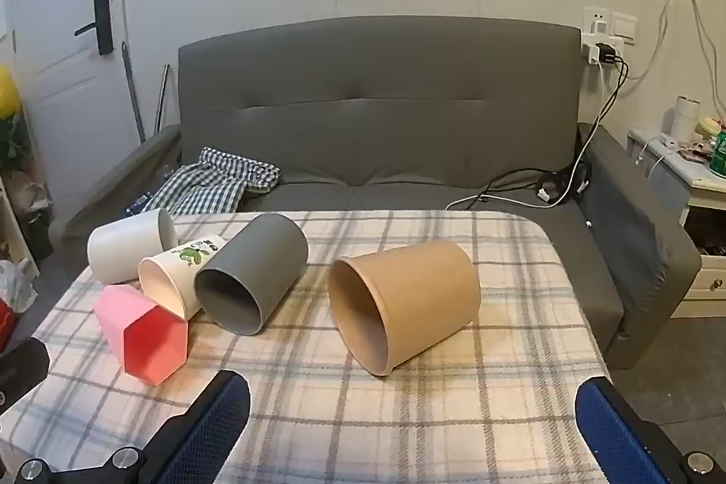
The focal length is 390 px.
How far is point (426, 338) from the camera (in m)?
0.270
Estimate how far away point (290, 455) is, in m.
0.225
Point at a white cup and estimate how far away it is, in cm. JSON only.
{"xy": [168, 273], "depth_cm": 28.2}
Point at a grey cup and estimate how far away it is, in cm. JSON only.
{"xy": [246, 278], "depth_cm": 28.5}
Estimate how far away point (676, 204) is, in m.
0.825
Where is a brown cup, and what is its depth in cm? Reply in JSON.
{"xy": [395, 301], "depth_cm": 24.5}
